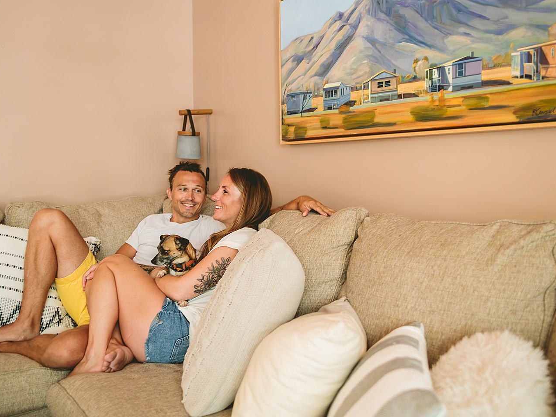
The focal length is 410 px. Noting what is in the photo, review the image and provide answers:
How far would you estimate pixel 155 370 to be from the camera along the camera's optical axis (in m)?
1.46

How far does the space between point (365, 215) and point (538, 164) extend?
2.01 ft

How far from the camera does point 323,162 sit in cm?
217

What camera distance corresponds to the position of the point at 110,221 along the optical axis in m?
2.30

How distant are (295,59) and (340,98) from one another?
0.42m

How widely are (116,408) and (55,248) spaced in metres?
1.01

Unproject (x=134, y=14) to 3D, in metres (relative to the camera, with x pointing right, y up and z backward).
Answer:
(-1.02, 1.38, -2.87)

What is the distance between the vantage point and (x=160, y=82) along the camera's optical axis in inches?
119

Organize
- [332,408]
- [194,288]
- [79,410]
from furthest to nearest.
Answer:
[194,288] > [79,410] > [332,408]

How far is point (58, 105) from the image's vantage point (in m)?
2.56

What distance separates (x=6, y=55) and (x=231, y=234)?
6.13 feet

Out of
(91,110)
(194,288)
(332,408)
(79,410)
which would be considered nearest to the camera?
(332,408)

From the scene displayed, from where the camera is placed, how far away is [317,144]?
2204 millimetres

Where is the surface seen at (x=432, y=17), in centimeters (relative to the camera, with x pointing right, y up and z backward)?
(62, 76, -163)

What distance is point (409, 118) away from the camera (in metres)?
1.74

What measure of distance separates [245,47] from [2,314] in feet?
6.58

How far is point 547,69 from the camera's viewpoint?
1355mm

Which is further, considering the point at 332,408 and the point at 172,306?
the point at 172,306

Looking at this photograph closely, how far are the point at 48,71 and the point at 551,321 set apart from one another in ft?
9.24

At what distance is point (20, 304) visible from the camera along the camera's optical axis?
5.97ft

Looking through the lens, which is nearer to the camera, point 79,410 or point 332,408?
point 332,408

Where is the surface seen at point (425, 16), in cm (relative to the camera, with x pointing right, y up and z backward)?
(60, 78, -165)

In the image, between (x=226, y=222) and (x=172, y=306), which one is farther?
(x=226, y=222)
